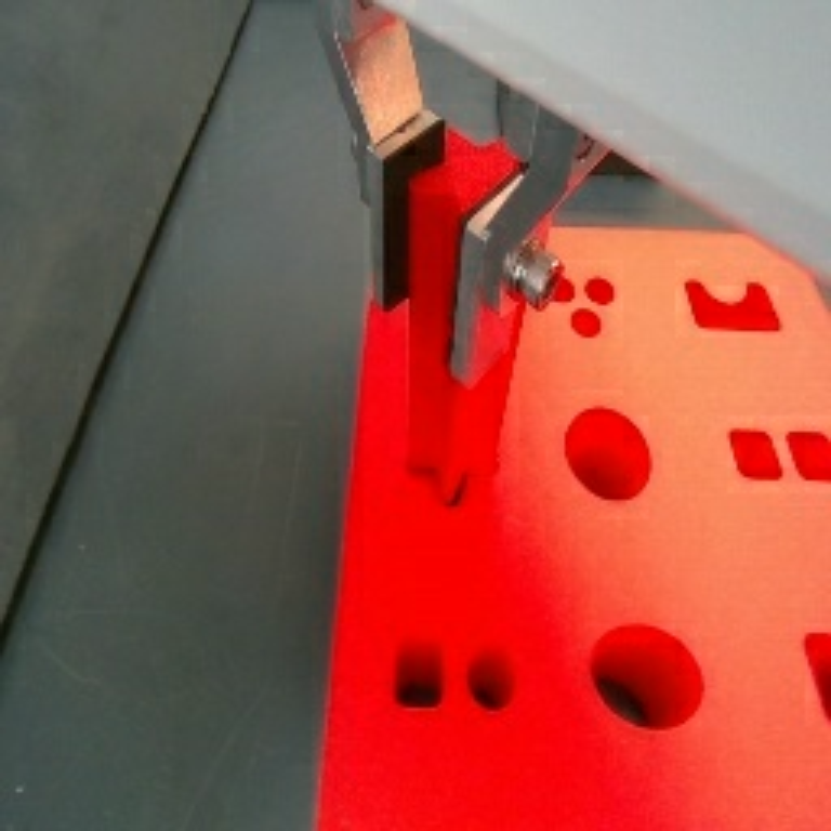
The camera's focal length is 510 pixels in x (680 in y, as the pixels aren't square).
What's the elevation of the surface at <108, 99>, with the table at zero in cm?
5.1 centimetres.

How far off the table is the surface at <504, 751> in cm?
4.9 centimetres.

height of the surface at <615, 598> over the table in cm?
4.9 centimetres.

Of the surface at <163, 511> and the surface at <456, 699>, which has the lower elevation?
The surface at <163, 511>.

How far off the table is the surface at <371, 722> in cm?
4.9 centimetres.

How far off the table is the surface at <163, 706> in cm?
0.0 centimetres.

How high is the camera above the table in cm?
22.9 centimetres.

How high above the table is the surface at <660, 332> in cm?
4.9 centimetres.

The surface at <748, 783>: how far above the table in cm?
4.9 centimetres.

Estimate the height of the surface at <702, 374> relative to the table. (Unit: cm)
4.9 centimetres.

